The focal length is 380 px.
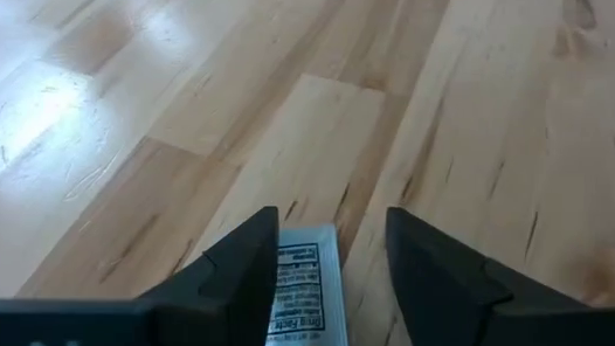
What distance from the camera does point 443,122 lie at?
13.1 cm

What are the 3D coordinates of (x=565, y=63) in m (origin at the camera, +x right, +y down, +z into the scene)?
(0.095, -0.040, 0.139)

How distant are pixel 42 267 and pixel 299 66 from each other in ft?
0.38

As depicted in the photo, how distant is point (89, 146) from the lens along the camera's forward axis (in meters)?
0.14

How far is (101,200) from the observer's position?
5.08 inches

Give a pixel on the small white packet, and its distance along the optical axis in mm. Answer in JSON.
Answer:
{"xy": [303, 308], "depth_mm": 102}

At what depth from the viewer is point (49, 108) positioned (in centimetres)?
15.7

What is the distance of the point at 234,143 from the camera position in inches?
5.35

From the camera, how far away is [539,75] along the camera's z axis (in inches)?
5.40

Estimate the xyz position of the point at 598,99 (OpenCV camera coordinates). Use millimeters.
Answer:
(99, -25, 129)

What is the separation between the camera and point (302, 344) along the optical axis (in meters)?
0.10

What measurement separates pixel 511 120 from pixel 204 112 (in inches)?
4.36

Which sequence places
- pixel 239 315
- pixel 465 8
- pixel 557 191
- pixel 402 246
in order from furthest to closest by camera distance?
pixel 465 8
pixel 557 191
pixel 402 246
pixel 239 315

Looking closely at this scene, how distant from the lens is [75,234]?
0.12 m

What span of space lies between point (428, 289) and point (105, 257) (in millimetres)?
96

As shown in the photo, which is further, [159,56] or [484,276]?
[159,56]

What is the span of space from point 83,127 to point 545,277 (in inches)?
6.52

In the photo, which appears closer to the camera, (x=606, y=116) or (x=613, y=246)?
(x=613, y=246)
